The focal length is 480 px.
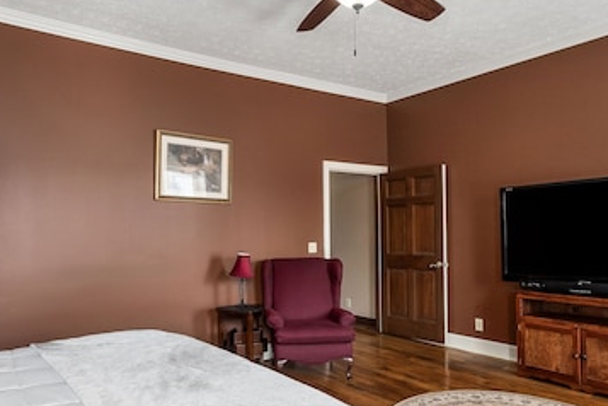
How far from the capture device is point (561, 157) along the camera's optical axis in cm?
434

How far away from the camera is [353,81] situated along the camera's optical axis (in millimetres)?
5259

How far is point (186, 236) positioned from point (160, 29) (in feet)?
5.57

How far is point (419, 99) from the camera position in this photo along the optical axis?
5.50 m

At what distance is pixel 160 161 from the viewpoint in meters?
4.05

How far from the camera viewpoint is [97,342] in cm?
227

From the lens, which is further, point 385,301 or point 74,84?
point 385,301

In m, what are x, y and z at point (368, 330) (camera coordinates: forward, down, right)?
(5.88, 1.58, 0.78)

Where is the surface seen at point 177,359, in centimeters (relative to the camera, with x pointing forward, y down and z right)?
(196, 66, -54)

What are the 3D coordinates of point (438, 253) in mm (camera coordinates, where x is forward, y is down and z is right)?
(5073, 539, 1388)

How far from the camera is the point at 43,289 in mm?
3418

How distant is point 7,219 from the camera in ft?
10.9

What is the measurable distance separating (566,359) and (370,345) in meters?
1.88

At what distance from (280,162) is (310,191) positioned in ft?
1.54

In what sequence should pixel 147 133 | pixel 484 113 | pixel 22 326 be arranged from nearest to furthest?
1. pixel 22 326
2. pixel 147 133
3. pixel 484 113

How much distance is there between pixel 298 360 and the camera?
3.84 metres

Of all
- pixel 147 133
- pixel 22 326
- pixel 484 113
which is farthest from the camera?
pixel 484 113

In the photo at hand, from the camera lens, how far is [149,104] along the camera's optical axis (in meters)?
4.06

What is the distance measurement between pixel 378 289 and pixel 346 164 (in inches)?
61.0

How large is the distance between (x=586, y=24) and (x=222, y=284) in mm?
3708

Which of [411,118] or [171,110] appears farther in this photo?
[411,118]

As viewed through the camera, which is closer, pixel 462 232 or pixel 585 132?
pixel 585 132

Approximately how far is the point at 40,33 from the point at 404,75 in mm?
3408
